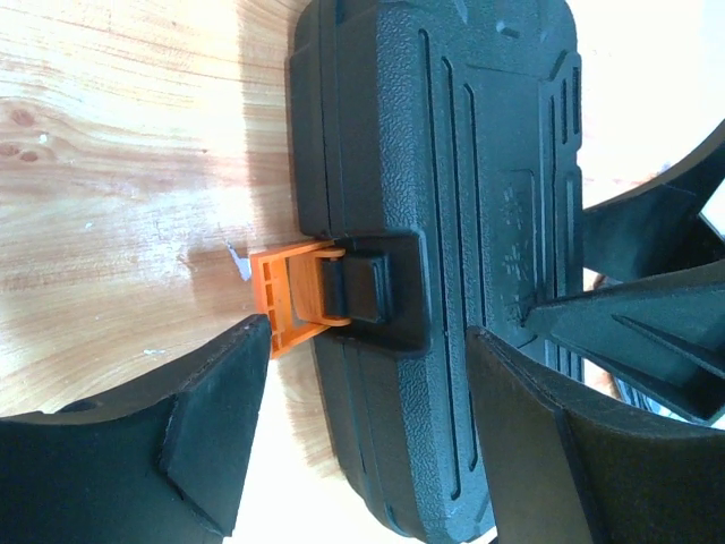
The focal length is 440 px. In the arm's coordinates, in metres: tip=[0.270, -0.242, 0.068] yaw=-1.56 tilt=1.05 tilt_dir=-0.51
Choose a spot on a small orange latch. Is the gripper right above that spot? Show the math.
Small orange latch: pixel (286, 272)
Spot straight below the gripper: (308, 319)
Offset right in the image ≈ -0.009 m
Offset up in the image ≈ 0.018 m
Image right, in the arm's axes = (cos(yaw), sin(yaw)) = (cos(-1.56), sin(-1.56)) = (0.011, -1.000)
Image up, in the arm's axes = (-sin(yaw), cos(yaw)) = (1.000, 0.011)
Move = offset right · image right + offset up · image up = -0.009 · (0.011, -1.000) + 0.018 · (1.000, 0.011) = (0.018, 0.009) m
New position = tip + move = (0.270, -0.242) + (0.018, 0.009) = (0.288, -0.233) m
Distance to move = √(0.018² + 0.009²) = 0.02012 m
Lined up (within 0.02 m)? 0.02012 ≥ 0.02, so no
